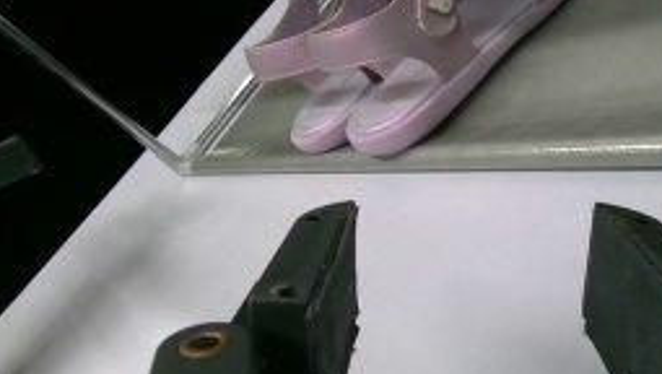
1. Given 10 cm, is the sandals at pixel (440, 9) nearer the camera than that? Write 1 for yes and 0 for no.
0
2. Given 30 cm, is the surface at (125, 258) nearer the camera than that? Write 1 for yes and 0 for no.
0
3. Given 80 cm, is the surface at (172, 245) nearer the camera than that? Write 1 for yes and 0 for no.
1
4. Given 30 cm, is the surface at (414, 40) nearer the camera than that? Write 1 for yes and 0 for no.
1
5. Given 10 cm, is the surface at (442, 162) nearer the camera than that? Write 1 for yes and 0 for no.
0
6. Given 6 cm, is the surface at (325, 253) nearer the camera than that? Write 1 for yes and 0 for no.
0
